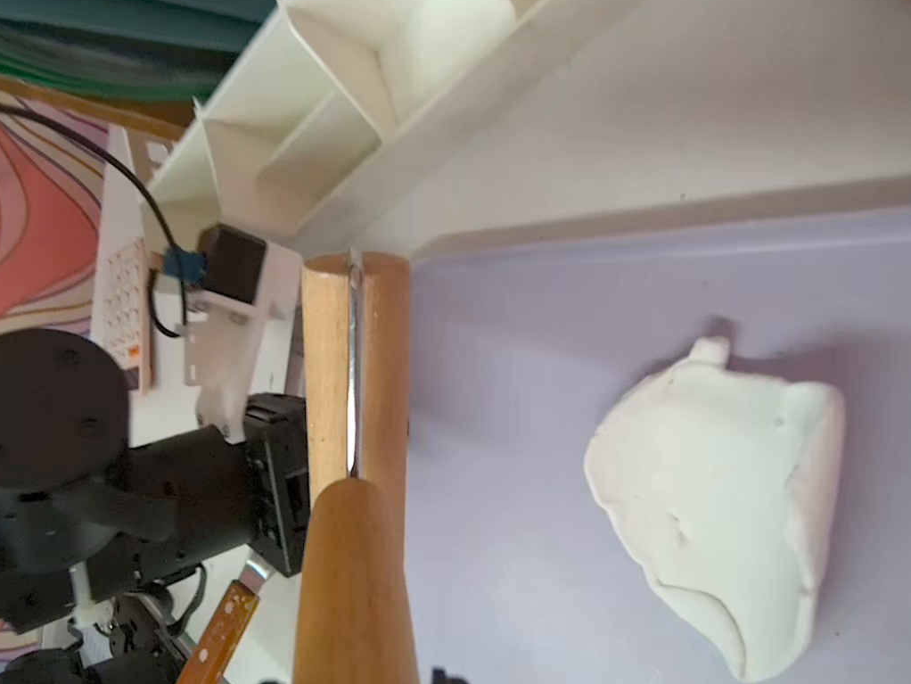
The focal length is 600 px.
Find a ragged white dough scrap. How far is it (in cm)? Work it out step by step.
Location: (712, 455)
Endpoints: (650, 584), (843, 401)
Size in pixels = √((843 − 650)² + (584 − 401)²) = 266 px
Physical size ≈ 9.7 cm
Distance from the camera = focal length × physical size / size in pixels = 600 × 9.7 / 266 = 21.9 cm
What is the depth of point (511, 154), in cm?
30.1
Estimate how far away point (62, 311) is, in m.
0.678
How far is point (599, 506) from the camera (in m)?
0.269
